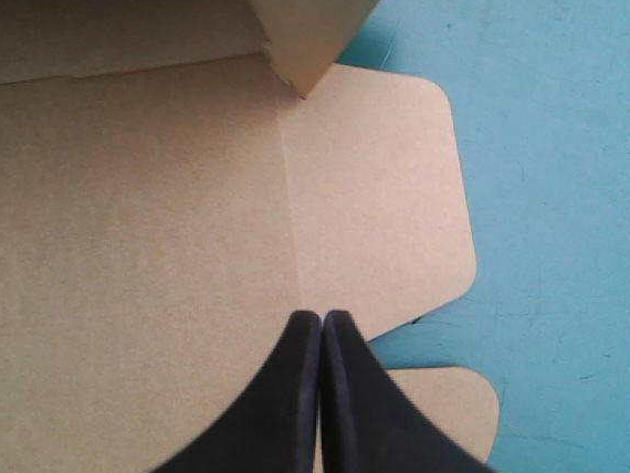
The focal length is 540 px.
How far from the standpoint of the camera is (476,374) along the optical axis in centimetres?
29.9

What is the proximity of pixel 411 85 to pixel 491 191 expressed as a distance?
0.08m

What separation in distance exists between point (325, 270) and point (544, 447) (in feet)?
0.48

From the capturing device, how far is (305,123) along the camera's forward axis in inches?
12.65

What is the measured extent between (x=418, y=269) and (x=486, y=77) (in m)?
0.12

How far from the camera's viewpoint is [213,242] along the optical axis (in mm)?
309

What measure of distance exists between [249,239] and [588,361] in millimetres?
195

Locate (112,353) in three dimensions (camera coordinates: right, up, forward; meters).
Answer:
(-0.108, -0.062, 0.297)

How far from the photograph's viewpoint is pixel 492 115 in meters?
0.32

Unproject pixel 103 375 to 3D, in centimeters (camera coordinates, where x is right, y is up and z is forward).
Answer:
(-11.2, -7.3, 29.5)

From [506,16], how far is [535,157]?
92 mm

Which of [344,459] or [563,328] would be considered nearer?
[344,459]

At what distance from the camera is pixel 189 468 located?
0.07 meters

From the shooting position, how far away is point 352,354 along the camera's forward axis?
0.324ft

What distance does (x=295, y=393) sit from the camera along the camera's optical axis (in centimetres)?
8.6

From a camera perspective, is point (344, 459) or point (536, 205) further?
point (536, 205)

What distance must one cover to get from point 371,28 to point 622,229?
188 mm

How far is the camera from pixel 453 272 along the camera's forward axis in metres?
0.31

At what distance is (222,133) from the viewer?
12.46 inches

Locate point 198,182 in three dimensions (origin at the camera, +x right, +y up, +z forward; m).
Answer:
(-0.067, 0.031, 0.312)
